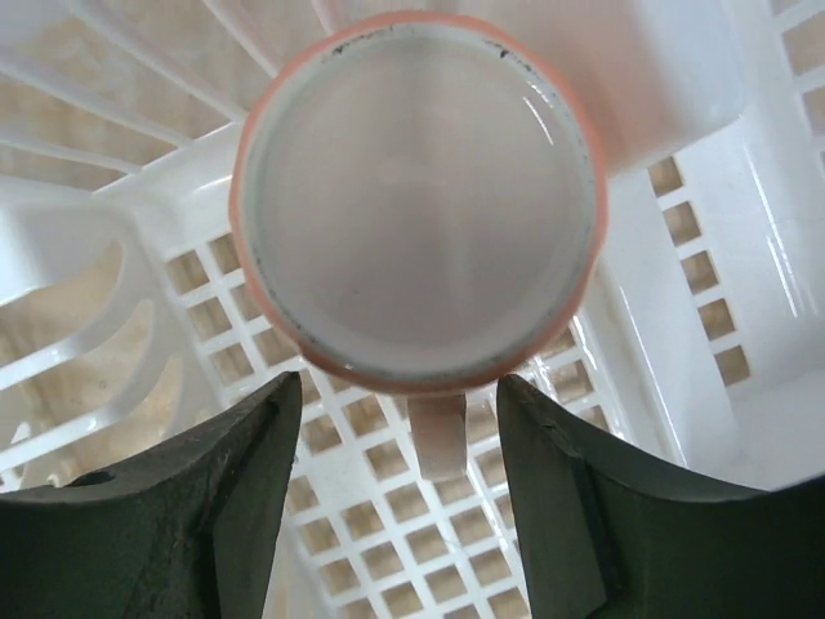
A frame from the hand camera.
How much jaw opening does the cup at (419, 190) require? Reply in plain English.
Somewhere near 7.6 cm.
